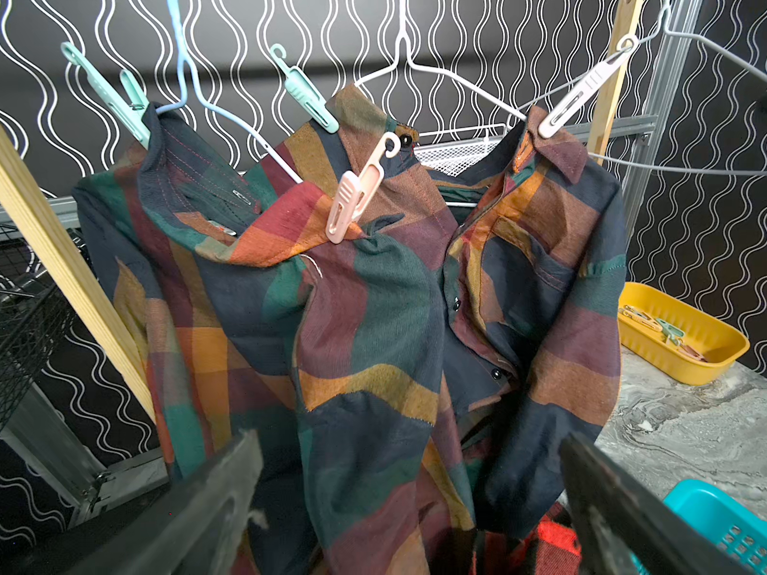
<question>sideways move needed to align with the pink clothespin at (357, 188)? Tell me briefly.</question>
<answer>About 1.1 in left, I think.</answer>
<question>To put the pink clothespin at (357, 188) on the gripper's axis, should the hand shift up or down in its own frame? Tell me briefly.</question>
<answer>It's up.</answer>
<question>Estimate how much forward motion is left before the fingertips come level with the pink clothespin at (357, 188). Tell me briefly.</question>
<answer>Estimated 4.5 in.</answer>
